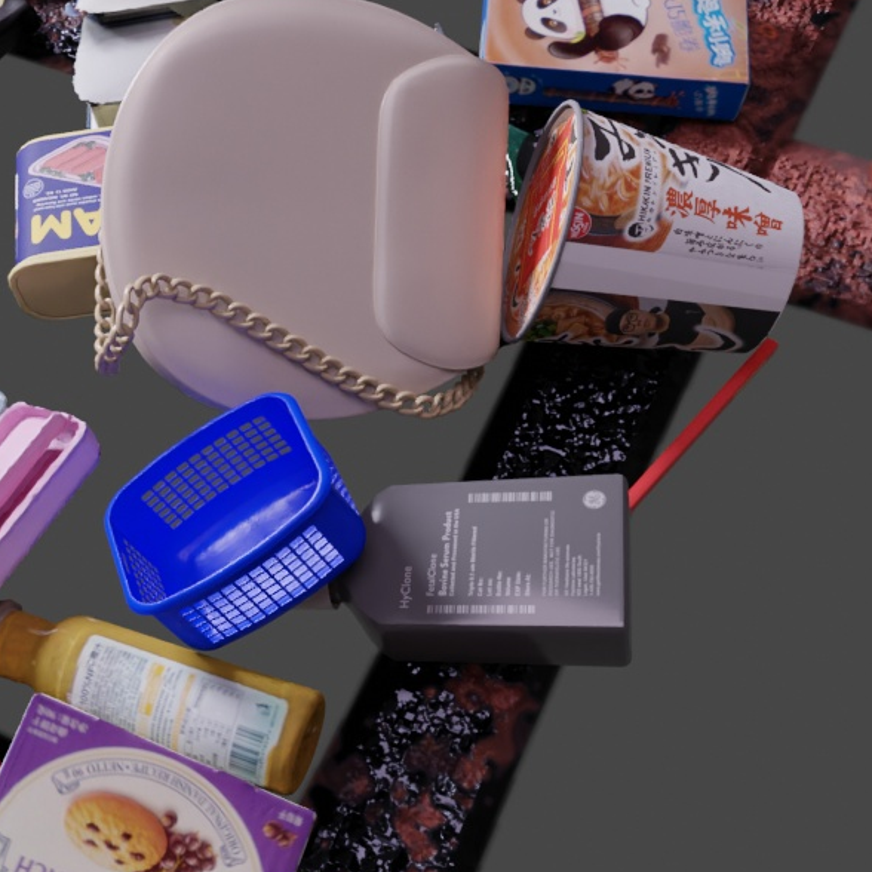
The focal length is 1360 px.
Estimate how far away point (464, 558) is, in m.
0.65
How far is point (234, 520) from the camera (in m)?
0.63
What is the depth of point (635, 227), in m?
0.64
